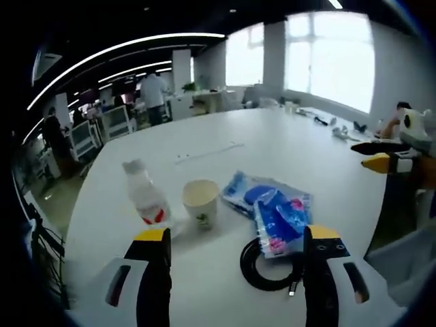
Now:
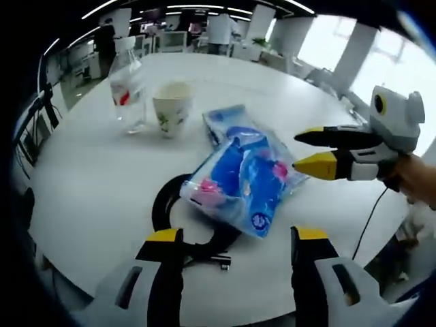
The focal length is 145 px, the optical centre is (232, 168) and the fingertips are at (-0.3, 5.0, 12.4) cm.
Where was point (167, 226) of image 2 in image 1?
[265, 281]
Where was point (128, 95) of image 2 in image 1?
[162, 212]
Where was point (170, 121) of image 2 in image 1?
[210, 216]
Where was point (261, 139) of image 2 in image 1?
[276, 192]
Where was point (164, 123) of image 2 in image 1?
[204, 220]
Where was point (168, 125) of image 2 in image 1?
[208, 219]
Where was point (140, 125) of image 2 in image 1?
[177, 227]
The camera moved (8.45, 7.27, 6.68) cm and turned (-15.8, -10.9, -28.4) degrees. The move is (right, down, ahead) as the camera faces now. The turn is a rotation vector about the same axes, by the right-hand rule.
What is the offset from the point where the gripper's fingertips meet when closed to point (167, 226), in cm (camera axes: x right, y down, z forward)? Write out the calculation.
Match in image 1: (265, 281)
Lens distortion: significant, but it mostly cancels in the depth
With the camera's turn undone = (265, 281) rotated by (15.8, 10.9, 28.4) degrees = (244, 238)
Disparity in x = 244 - 167 = 77 px
Pixels from centre = 244 - 232 = 12 px
Depth = (focal length · move right - pixels from centre · move ahead) / disparity = (145 · 8.45 - 12 · 6.68) / 77 = (1225.25 - 80.16) / 77 = 1145.09 / 77 = 14.9 cm
Right of the camera ≈ -7.7 cm
Down from the camera ≈ 6.8 cm
From the fingertips = (right, down, depth) - fingertips = (-7.7, 6.8, 14.9) - (-0.3, 5.0, 12.4) = (-7.4, 1.8, 2.5) cm
Would closing now pinch that exact spot? no
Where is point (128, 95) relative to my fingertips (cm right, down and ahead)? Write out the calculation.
Match in image 1: (162, 212)
Lens distortion: too large to triangulate
Depth by eye ≈ 15.8 cm
Right of the camera ≈ -15.9 cm
Down from the camera ≈ -11.1 cm
From the fingertips = (right, down, depth) - fingertips = (-15.9, -11.1, 15.8) - (-0.3, 5.0, 12.4) = (-15.6, -16.1, 3.4) cm
Would closing now pinch that exact spot? no
